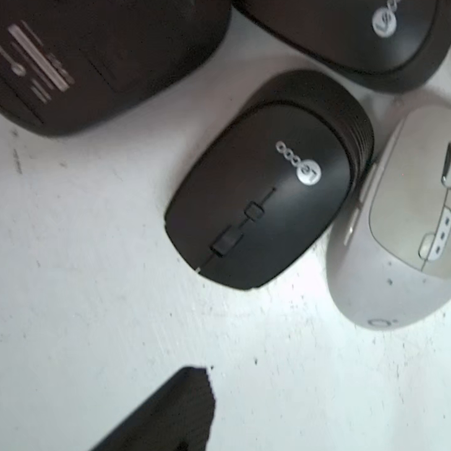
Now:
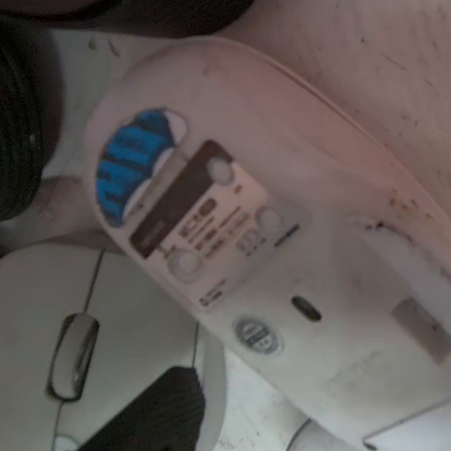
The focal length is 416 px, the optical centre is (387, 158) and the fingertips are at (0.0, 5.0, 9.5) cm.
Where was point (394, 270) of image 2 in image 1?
out of view
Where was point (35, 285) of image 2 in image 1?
[434, 124]
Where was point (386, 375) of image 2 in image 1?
out of view
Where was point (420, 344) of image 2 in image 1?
out of view
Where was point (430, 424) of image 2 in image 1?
out of view
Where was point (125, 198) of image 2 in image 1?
out of view
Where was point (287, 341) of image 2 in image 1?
out of view
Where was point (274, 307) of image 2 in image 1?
out of view
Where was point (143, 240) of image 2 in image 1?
out of view
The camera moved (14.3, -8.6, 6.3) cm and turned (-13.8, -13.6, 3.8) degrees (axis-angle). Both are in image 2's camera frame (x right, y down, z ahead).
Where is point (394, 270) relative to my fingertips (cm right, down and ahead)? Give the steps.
Same point in image 1: out of view, so can't triangulate
Estimated depth: about 7.8 cm
Right of the camera = (x - centre x) * depth / focal length = (394 - 387) * 7.8 / 416 = 0.1 cm
Down from the camera = (y - centre y) * depth / focal length = (270 - 158) * 7.8 / 416 = 2.1 cm
Offset = (right, down, depth) - fingertips = (0.1, 2.1, 7.8) - (0.0, 5.0, 9.5) = (0.1, -2.9, -1.7) cm
Between the fingers? no
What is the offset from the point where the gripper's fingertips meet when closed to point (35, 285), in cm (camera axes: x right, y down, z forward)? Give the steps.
Same point in image 1: (434, 124)
Lens distortion: small
Corrected for the turn = (434, 124) rotated by (13.8, 13.6, -3.8) degrees = (538, 6)
Shift in x = 538 - 35 = 503 px
Pixels from centre = 538 - 387 = 151 px
Depth = (focal length * move right - pixels from centre * move ahead) / shift = (416 * 14.3 - 151 * 6.3) / 503 = (5948.8 - 951.3) / 503 = 4997.5 / 503 = 9.9 cm
Right of the camera = (x - centre x) * depth / focal length = (35 - 387) * 9.9 / 416 = -8.4 cm
Down from the camera = (y - centre y) * depth / focal length = (285 - 158) * 9.9 / 416 = 3.0 cm
Offset = (right, down, depth) - fingertips = (-8.4, 3.0, 9.9) - (0.0, 5.0, 9.5) = (-8.4, -2.0, 0.4) cm
Between the fingers? no
